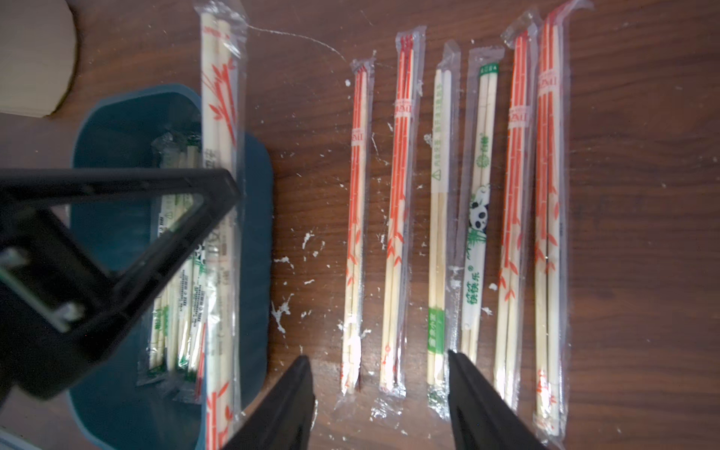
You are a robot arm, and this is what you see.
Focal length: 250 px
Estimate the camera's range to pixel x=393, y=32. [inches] 8.0
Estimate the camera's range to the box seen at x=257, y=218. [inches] 8.1
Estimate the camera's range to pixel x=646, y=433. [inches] 5.4
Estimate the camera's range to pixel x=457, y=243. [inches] 6.9
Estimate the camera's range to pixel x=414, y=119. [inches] 7.4
